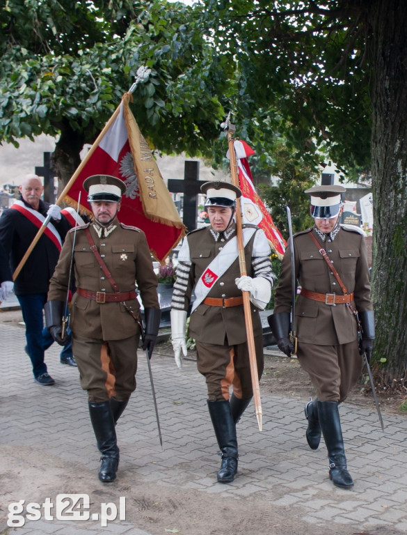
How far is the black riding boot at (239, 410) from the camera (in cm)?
505.1
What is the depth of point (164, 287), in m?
10.664
